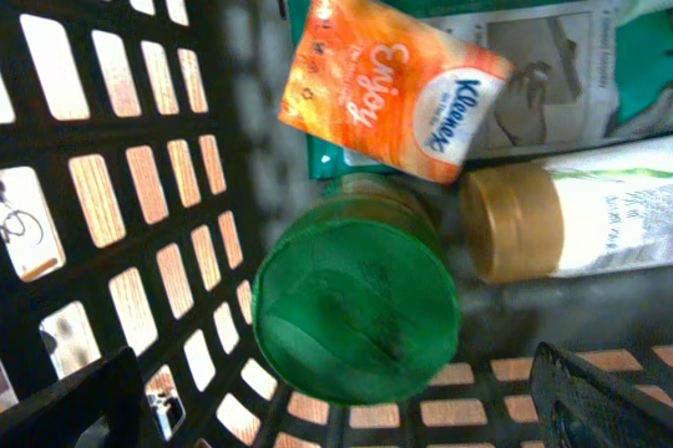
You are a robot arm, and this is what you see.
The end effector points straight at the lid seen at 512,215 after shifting 6.3 cm right and 1.2 cm up.
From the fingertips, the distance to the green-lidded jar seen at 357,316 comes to 2.6 cm.
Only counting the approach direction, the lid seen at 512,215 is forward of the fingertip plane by 6.1 cm.
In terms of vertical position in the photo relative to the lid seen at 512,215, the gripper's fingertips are further down.
